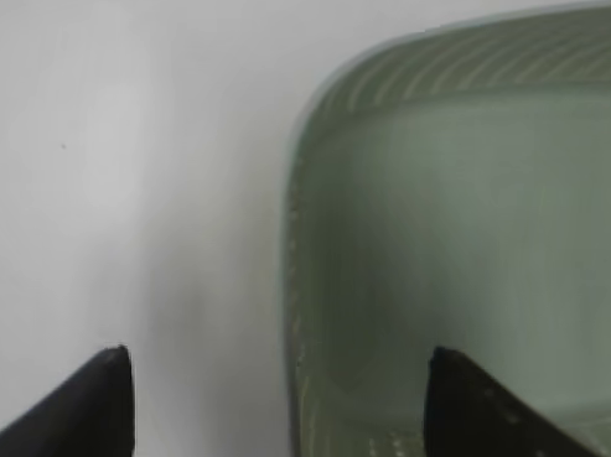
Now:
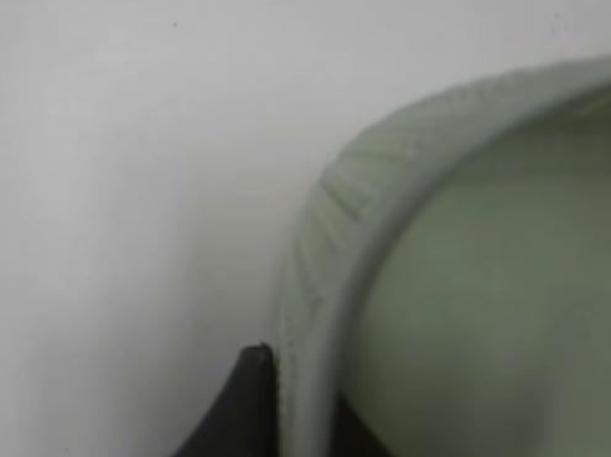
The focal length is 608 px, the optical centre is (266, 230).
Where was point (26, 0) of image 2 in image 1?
out of view
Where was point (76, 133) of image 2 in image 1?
out of view
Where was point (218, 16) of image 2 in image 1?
out of view
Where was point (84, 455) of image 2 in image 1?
out of view
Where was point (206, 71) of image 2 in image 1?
out of view
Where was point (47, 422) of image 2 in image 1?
out of view
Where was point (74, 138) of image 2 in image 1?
out of view
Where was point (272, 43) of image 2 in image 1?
out of view
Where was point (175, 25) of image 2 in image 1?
out of view
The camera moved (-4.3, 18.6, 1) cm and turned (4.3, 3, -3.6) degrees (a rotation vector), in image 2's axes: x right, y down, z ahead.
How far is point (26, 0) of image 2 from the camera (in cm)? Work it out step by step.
Match in image 1: out of view, so can't triangulate
Depth by eye ≈ 16.6 cm
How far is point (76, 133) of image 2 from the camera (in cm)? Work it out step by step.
Match in image 1: out of view, so can't triangulate
Depth by eye ≈ 17.0 cm
